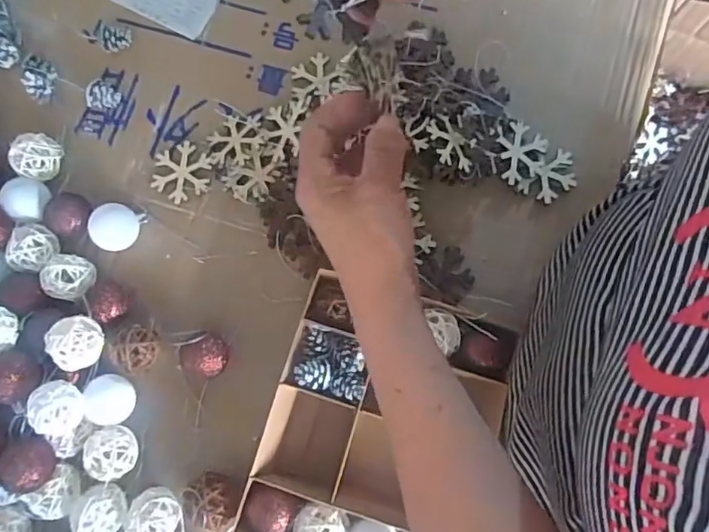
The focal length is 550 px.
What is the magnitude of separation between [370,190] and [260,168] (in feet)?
0.680

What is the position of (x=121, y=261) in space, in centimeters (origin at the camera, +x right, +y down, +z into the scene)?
(-19.7, -0.4, 45.8)

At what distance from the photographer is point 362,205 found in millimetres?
287

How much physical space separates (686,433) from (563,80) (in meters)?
0.392

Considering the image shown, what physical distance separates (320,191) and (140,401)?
0.851 feet

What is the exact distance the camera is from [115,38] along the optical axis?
483 millimetres

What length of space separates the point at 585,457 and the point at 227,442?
289 mm

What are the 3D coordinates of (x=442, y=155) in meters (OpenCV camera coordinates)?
(0.071, -0.089, 0.443)

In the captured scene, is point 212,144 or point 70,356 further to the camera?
point 212,144

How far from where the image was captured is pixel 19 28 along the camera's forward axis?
0.497 m

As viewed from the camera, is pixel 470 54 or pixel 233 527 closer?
pixel 233 527

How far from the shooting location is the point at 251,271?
1.524 feet

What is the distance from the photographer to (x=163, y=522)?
402 millimetres

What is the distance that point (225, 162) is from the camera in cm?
47.1

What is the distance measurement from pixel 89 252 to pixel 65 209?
40 millimetres

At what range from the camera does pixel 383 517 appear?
15.74 inches

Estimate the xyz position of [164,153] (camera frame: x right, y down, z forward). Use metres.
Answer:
(-0.167, -0.099, 0.478)

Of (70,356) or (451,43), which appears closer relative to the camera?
(70,356)

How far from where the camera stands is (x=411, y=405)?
0.885 feet

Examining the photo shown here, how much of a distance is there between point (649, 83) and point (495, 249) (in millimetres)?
209

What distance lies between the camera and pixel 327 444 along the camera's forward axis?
420 millimetres
